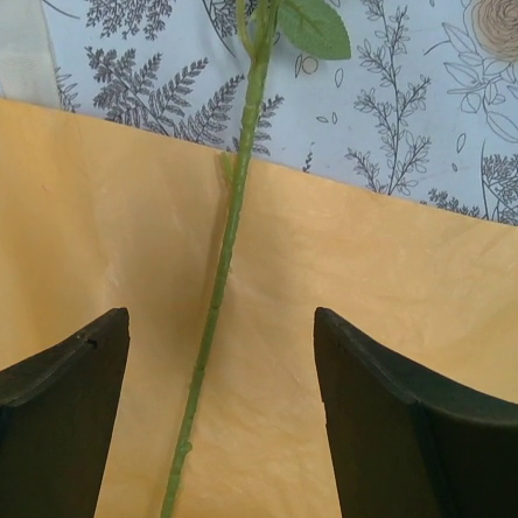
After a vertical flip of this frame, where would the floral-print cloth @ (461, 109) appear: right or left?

right

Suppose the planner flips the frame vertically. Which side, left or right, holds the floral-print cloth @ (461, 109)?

right

